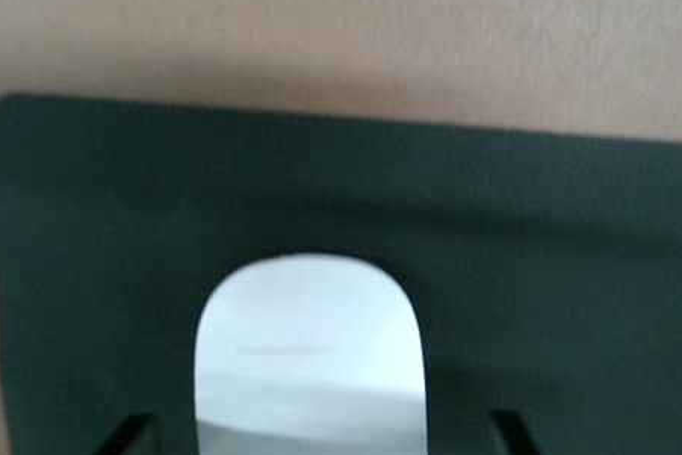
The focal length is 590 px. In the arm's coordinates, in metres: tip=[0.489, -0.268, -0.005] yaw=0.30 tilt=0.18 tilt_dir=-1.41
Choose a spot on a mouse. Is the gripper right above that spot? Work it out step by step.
Mouse: pixel (310, 398)
Going straight down, the gripper lands at: (326, 426)
Error right in the picture: about -0.002 m
Error up in the picture: about 0.018 m
Picture right, in the arm's axes = (cos(yaw), sin(yaw)) = (cos(0.30), sin(0.30)) = (0.955, 0.296)
Picture up, in the arm's axes = (-sin(yaw), cos(yaw)) = (-0.296, 0.955)
Move = error right * picture right + error up * picture up = -0.002 * (0.955, 0.296) + 0.018 * (-0.296, 0.955) = (-0.007, 0.017) m
New position = tip + move = (0.489, -0.268) + (-0.007, 0.017) = (0.482, -0.251) m
Distance to move = sqrt((-0.007)^2 + 0.017^2) = 0.018 m
Lined up (within 0.02 m)? 0.018 < 0.02, so yes
